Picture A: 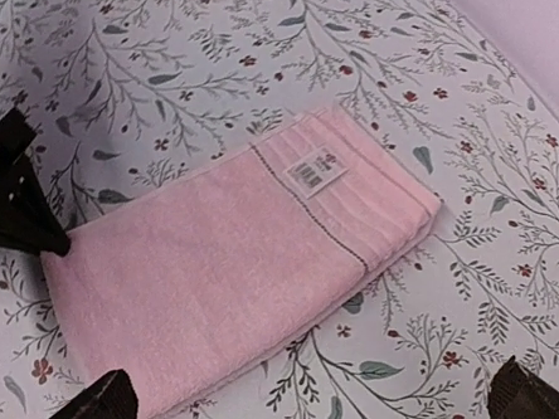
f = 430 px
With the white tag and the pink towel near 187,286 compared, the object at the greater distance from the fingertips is the white tag.
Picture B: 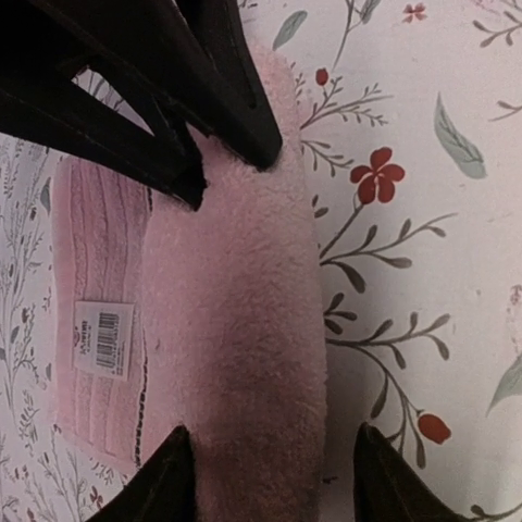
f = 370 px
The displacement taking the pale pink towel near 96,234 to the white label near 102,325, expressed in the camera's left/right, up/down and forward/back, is 0.8 centimeters right, 4.6 centimeters down and 1.0 centimeters back.
